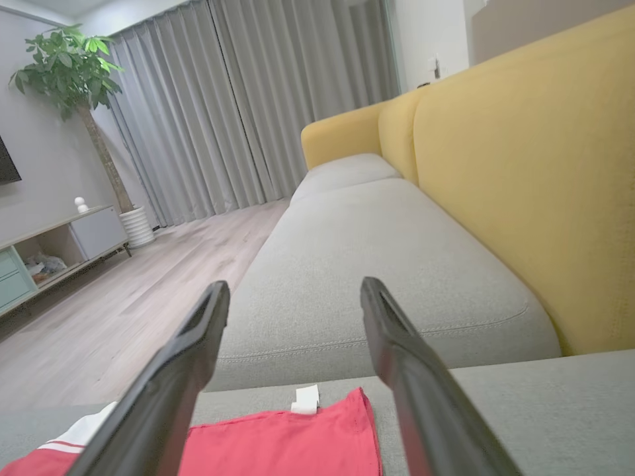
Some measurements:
Estimate the camera's range to the garment seen at [277, 443].

0.28 m

How long would a straight line from the garment seen at [277, 443] to point [170, 218] be?

3.85 m

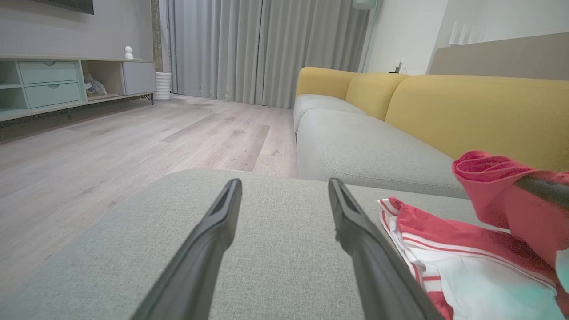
Estimate the camera's range to the wooden floor seen at [133, 133].

1.59 m

How long would a straight line from the wooden floor seen at [133, 133] to point [247, 13] be?

2.51 m

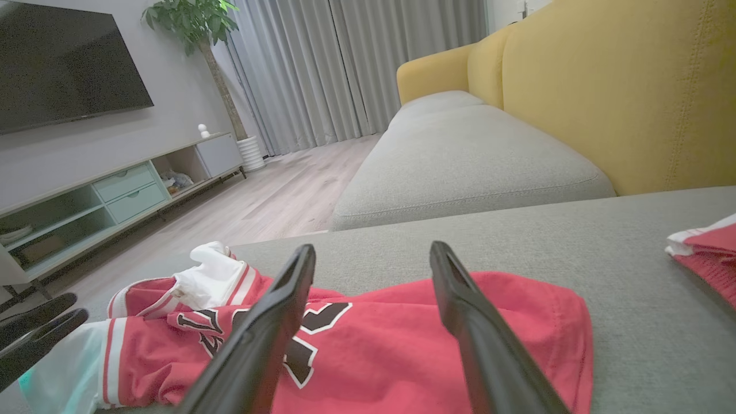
Estimate the camera's range to point [158, 245].

1.75 m

How long would a straight line from point [475, 240] to the garment seen at [402, 345] be?

0.17 m

